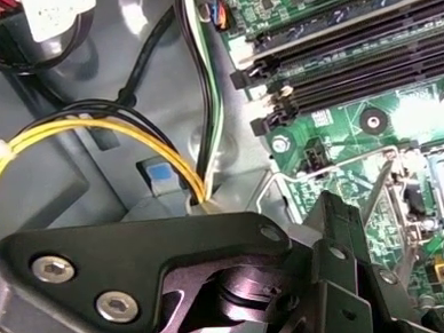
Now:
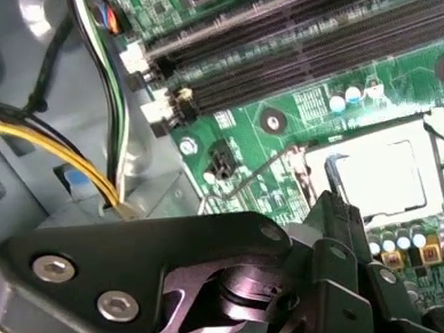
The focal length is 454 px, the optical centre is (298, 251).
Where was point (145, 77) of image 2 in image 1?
[251, 74]
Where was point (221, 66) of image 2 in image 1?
[325, 64]
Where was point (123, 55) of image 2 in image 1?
[231, 53]
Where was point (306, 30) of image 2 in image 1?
[421, 27]
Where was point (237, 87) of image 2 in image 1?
[340, 86]
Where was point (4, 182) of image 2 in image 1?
[87, 177]
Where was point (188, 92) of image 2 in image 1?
[289, 90]
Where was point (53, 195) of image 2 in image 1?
[132, 190]
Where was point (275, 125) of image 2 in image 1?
[375, 125]
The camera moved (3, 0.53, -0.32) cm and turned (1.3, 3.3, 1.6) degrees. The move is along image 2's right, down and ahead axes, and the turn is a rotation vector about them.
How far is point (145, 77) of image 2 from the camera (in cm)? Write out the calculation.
Same point in image 1: (251, 74)
Lens distortion: small
Without the rotation = (251, 74) rotated by (-1.3, -3.3, -1.6) degrees = (220, 86)
Disparity in x = 220 - 145 = 75 px
Pixels from centre = 220 - 298 = -78 px
Depth = (focal length * move right - pixels from centre * move ahead) / disparity = (454 * 3 - (-78) * (-0.32)) / 75 = (1362 - 24.96) / 75 = 1337.04 / 75 = 17.8 cm
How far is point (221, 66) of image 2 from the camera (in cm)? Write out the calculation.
Same point in image 1: (325, 64)
Lens distortion: small
Without the rotation = (325, 64) rotated by (-1.3, -3.3, -1.6) degrees = (294, 76)
Disparity in x = 294 - 221 = 73 px
Pixels from centre = 294 - 298 = -4 px
Depth = (focal length * move right - pixels from centre * move ahead) / disparity = (454 * 3 - (-4) * (-0.32)) / 73 = (1362 - 1.28) / 73 = 1360.72 / 73 = 18.6 cm
